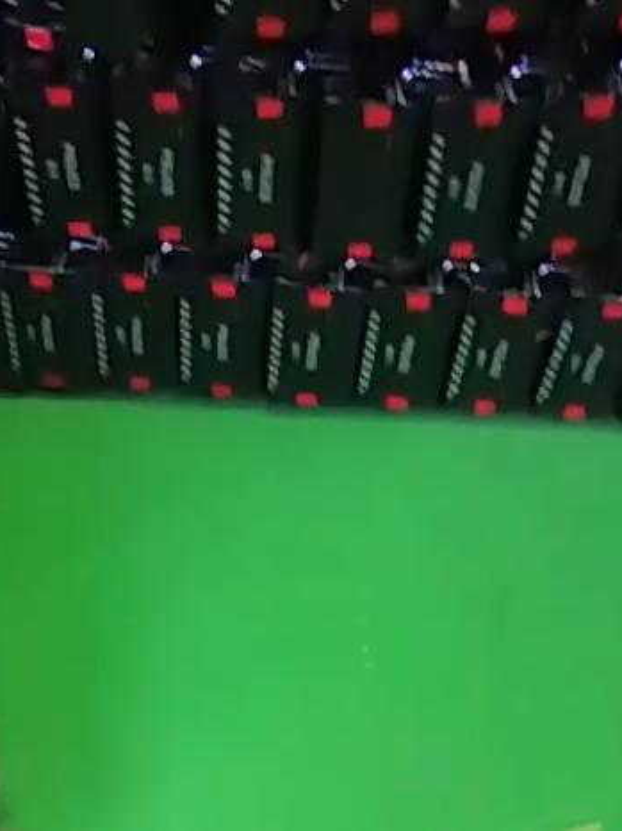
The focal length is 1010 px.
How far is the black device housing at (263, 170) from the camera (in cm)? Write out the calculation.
Edge pixels: (263, 91), (260, 249)
Actual size ≈ 8.7 cm
Apparent size = sqrt((263 - 260)^2 + (249 - 91)^2) = 158 px
Distance from the camera = focal length * actual size / apparent size = 1010 * 8.7 / 158 = 55.6 cm
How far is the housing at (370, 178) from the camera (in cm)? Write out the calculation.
Edge pixels: (373, 98), (356, 256)
Actual size ≈ 8.6 cm
Apparent size = sqrt((373 - 356)^2 + (256 - 98)^2) = 159 px
Distance from the camera = focal length * actual size / apparent size = 1010 * 8.6 / 159 = 54.6 cm
